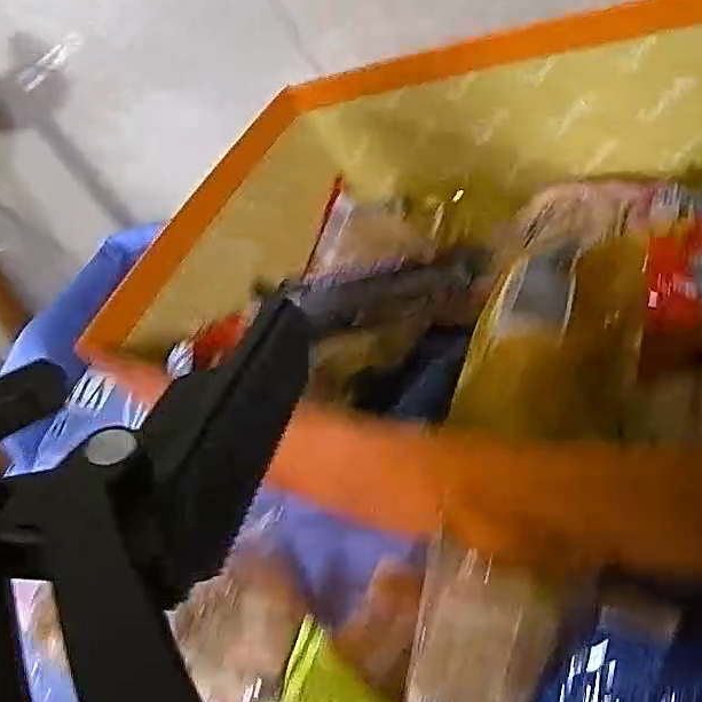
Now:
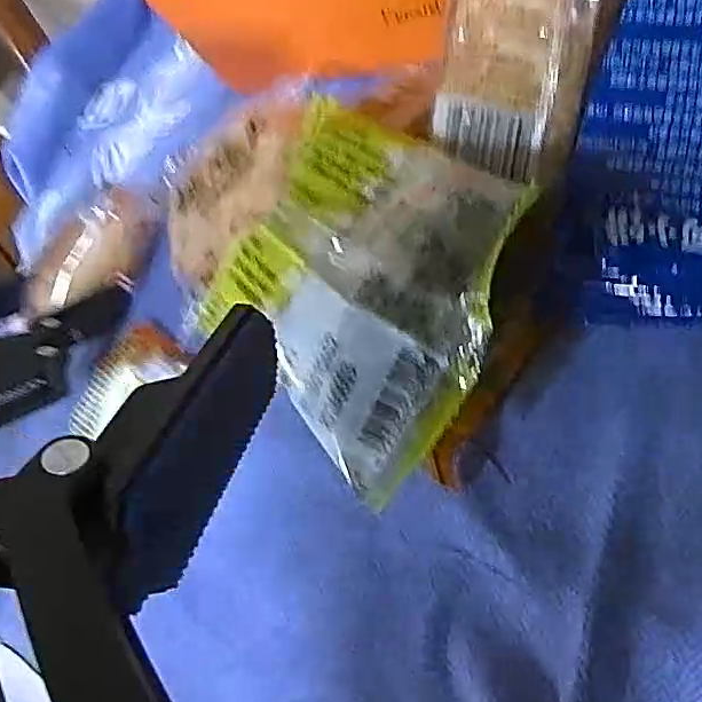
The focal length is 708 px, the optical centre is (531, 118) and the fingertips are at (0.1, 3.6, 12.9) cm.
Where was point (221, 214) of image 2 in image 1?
[222, 663]
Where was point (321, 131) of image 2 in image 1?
[312, 672]
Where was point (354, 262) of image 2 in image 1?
out of view
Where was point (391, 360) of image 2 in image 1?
out of view
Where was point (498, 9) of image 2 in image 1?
[461, 651]
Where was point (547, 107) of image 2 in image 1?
out of view
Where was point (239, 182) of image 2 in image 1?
[233, 635]
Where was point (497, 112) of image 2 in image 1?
out of view
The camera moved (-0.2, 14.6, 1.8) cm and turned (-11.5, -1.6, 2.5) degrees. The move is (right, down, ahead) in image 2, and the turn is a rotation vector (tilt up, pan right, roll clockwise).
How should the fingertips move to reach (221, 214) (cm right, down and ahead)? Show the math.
Same point in image 1: (222, 663)
Lens distortion: too large to triangulate
Estimated depth ≈ 23.7 cm
Right of the camera ≈ -11.2 cm
Down from the camera ≈ 3.5 cm
Offset = (right, down, depth) - fingertips = (-11.2, 3.5, 23.7) - (0.1, 3.6, 12.9) = (-11.3, -0.1, 10.8) cm
Would closing now pinch that exact spot? no
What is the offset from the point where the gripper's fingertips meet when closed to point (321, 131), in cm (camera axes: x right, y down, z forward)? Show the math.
Same point in image 1: (312, 672)
Lens distortion: too large to triangulate
Estimated depth ≈ 18.3 cm
Right of the camera ≈ -5.6 cm
Down from the camera ≈ 0.3 cm
Offset = (right, down, depth) - fingertips = (-5.6, 0.3, 18.3) - (0.1, 3.6, 12.9) = (-5.7, -3.3, 5.4) cm
Would closing now pinch that exact spot? no
